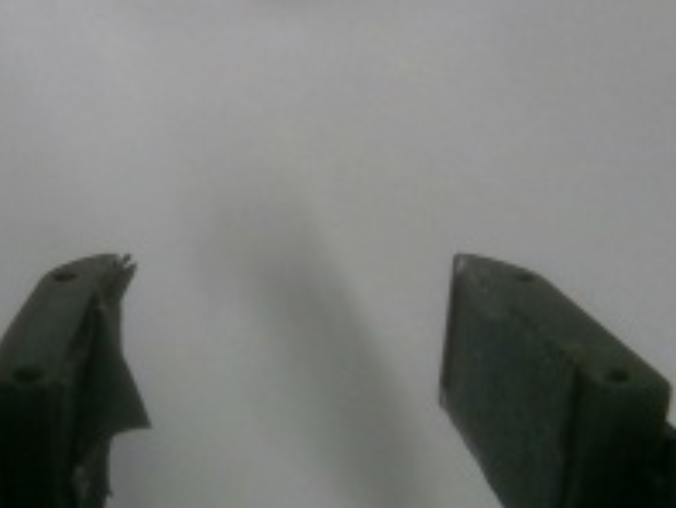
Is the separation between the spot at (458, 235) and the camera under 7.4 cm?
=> no
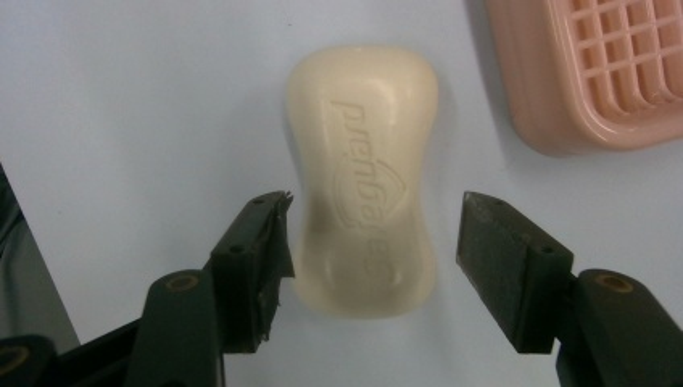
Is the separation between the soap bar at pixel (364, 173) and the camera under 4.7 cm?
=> no
